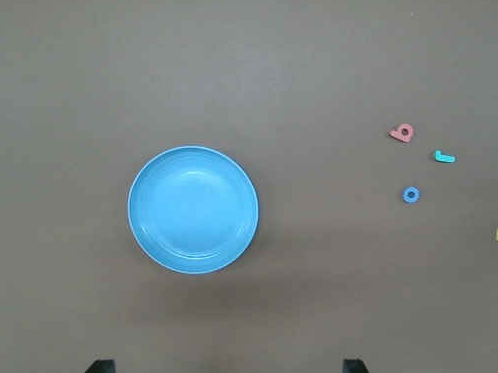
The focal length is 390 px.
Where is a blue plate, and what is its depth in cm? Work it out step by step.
Pixel: (193, 203)
Edge pixels: (128, 209), (257, 209)
Size in the image = 257 - 128 = 129 px
Physical size ≈ 19.7 cm
Depth = focal length × physical size / size in the image = 390 × 19.7 / 129 = 59.6 cm
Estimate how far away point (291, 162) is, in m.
0.597
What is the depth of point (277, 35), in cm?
55.8
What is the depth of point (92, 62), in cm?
55.9
